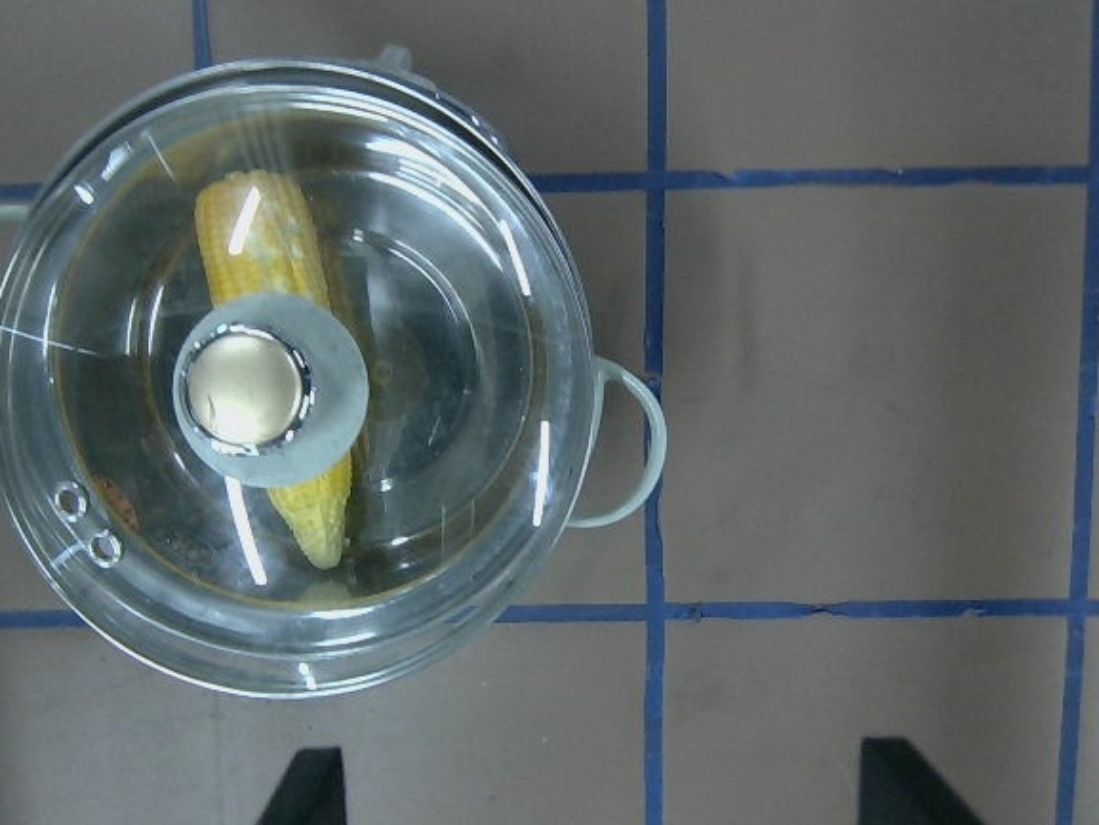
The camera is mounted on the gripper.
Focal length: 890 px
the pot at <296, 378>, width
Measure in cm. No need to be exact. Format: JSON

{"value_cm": 24}

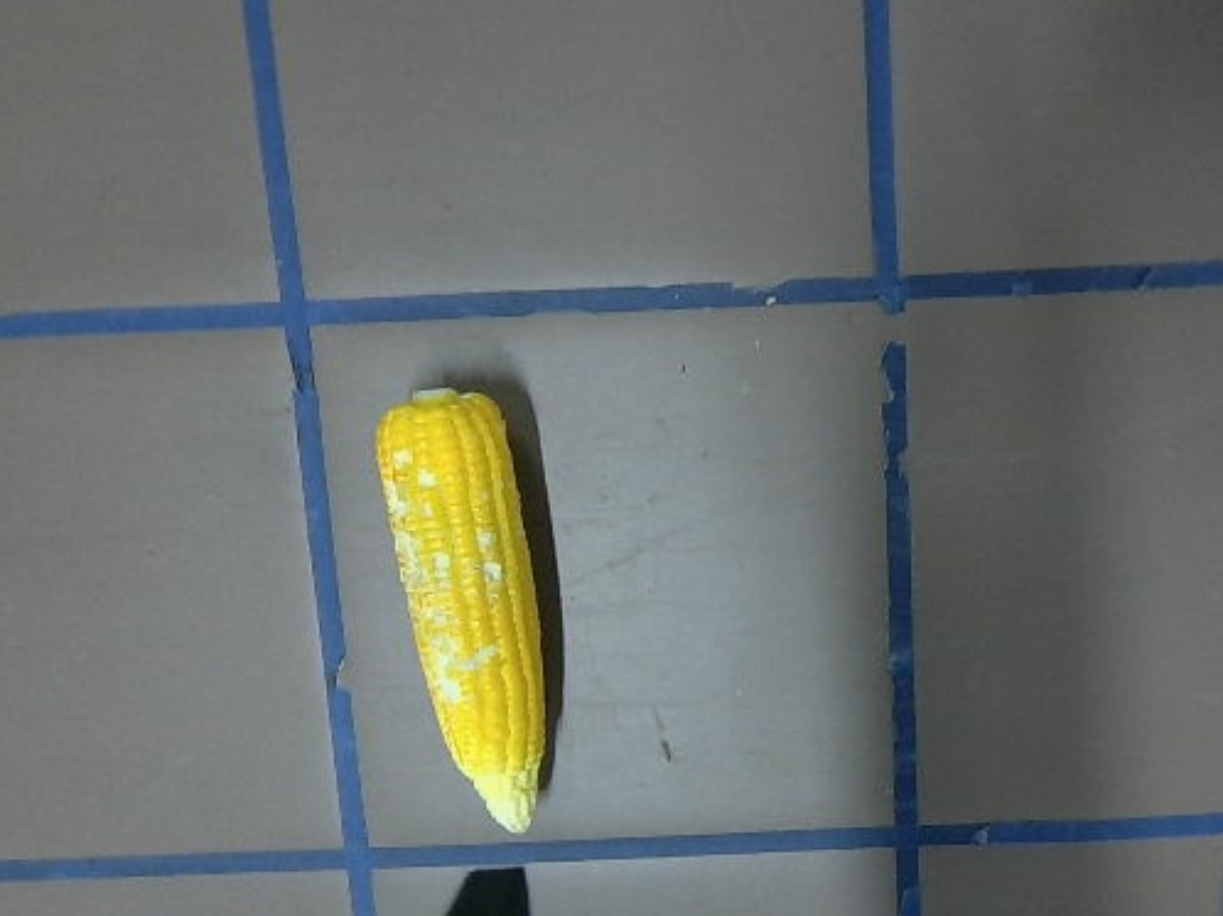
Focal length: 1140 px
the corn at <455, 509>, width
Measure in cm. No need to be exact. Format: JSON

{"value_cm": 4}

